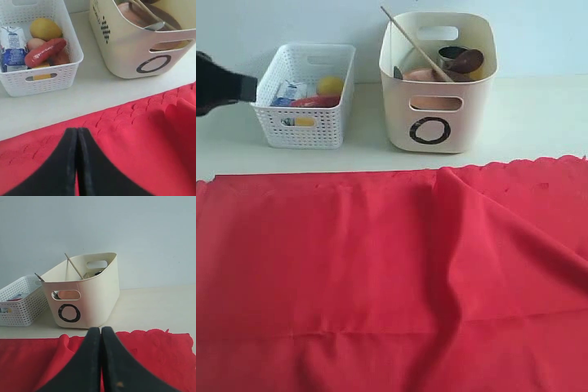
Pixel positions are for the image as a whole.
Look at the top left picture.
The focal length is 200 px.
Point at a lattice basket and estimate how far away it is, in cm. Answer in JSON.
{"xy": [29, 83], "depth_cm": 34.5}
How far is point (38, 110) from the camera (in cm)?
37.0
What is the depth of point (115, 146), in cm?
34.7
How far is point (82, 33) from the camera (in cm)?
49.1
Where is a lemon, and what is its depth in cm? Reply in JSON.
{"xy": [45, 27], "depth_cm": 40.9}
